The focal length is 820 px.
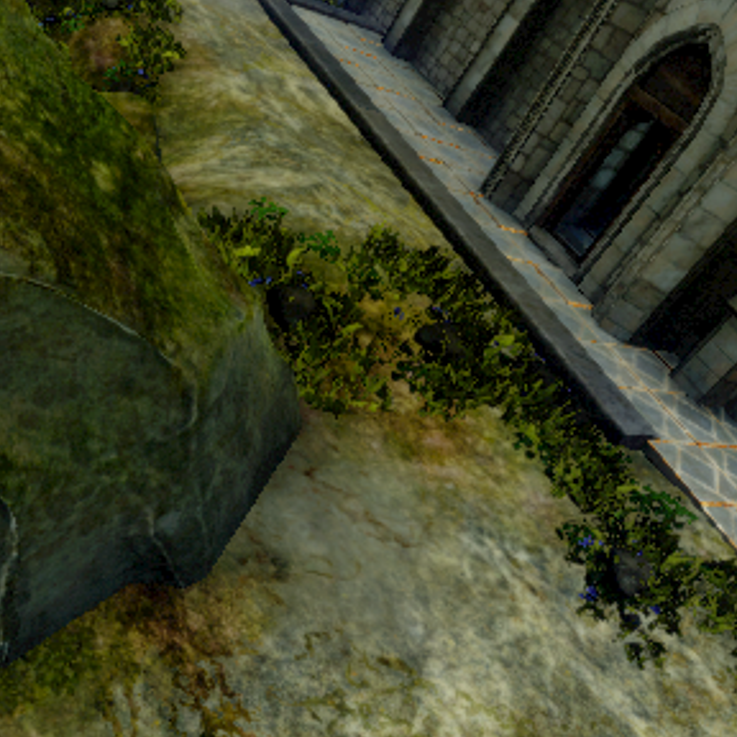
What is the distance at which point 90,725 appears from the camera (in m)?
5.09

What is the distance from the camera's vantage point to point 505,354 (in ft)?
38.5

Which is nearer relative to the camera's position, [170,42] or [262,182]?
[262,182]

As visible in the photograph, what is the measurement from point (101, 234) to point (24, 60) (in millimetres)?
1383

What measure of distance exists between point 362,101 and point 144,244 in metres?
12.3

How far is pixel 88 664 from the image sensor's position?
543 centimetres

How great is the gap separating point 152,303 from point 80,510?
1551 mm

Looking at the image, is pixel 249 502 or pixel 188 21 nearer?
pixel 249 502

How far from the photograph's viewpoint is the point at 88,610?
577 cm

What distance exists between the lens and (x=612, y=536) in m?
9.86

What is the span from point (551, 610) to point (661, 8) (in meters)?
10.3

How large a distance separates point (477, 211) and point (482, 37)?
6777mm

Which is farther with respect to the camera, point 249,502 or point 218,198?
point 218,198

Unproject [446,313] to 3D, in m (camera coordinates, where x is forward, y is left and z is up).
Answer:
(11.24, -0.92, 0.66)

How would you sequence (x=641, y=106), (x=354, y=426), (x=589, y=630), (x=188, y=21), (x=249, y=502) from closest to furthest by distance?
1. (x=249, y=502)
2. (x=589, y=630)
3. (x=354, y=426)
4. (x=641, y=106)
5. (x=188, y=21)

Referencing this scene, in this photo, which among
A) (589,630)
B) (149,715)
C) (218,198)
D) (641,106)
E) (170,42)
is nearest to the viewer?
(149,715)

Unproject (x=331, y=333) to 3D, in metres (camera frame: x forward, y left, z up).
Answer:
(9.95, 0.51, 0.37)

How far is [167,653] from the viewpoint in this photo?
583cm

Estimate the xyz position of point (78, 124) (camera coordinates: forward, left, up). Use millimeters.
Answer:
(5984, 2163, 1777)

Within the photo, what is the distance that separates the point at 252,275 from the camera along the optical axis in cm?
961

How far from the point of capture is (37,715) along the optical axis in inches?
195

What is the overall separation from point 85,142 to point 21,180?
3.15 ft

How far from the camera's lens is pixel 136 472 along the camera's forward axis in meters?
5.55
